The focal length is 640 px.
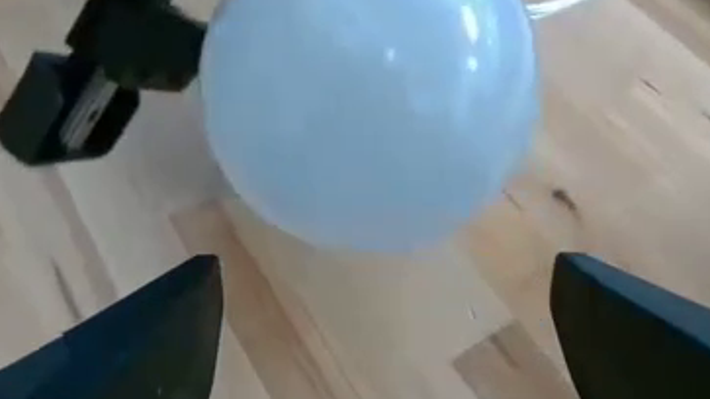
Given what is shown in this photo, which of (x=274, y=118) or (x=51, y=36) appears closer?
(x=274, y=118)

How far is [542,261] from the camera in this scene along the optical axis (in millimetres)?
364

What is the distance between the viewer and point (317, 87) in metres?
0.105

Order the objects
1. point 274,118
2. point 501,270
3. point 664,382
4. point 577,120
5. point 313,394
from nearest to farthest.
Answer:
point 664,382 < point 274,118 < point 313,394 < point 501,270 < point 577,120

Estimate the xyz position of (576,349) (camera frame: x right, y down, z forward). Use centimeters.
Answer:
(3.4, 2.3, 9.9)

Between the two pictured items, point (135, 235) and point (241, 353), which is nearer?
point (241, 353)

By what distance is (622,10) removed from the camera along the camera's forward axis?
0.449 metres

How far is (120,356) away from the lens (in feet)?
0.229

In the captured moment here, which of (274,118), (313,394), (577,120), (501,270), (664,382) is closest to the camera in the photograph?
(664,382)

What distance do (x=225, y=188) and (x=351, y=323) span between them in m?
0.113

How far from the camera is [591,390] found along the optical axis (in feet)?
0.313

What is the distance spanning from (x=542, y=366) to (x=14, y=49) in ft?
1.327

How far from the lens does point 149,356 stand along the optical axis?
0.076 metres

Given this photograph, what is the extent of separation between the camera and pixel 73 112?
0.210 m

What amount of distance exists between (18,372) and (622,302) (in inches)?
2.90

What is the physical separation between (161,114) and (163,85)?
0.202 metres

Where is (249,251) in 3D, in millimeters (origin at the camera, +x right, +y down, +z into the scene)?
(-61, 30, 367)

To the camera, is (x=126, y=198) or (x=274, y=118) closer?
(x=274, y=118)

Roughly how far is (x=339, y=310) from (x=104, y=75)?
19.5 centimetres

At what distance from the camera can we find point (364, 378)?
1.098 ft

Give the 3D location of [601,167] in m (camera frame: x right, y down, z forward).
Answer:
(0.150, -0.020, 0.392)

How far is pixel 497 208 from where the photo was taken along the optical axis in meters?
0.379

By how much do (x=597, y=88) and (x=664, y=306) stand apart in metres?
0.366
